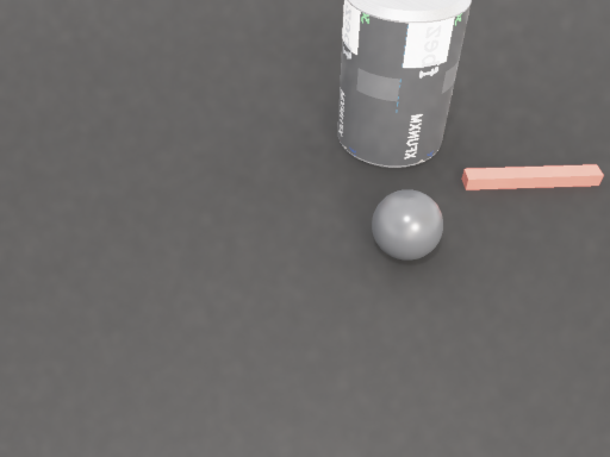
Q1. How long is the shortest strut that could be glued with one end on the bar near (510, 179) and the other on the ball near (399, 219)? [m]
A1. 0.051

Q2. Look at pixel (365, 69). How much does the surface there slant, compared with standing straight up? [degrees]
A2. 0

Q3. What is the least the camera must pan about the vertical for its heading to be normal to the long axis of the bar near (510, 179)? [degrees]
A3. 3

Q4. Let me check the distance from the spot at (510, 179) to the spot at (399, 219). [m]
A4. 0.108

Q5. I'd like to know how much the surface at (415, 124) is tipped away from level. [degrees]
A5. 90

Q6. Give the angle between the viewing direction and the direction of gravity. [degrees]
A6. 45

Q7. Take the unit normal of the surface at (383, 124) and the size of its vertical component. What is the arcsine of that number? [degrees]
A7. 0

